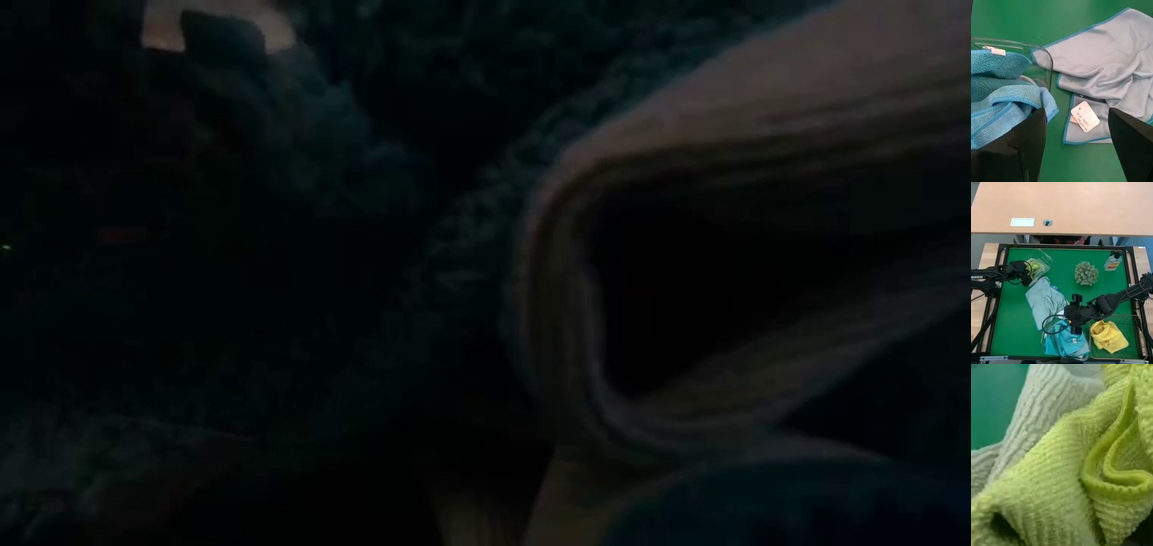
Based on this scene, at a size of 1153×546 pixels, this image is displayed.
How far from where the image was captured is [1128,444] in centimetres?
9.8

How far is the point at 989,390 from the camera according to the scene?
24.4 centimetres

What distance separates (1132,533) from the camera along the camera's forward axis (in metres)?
0.07

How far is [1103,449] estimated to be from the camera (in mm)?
101

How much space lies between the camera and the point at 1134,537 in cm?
7.1

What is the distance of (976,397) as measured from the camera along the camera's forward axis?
244mm

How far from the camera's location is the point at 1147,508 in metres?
0.09
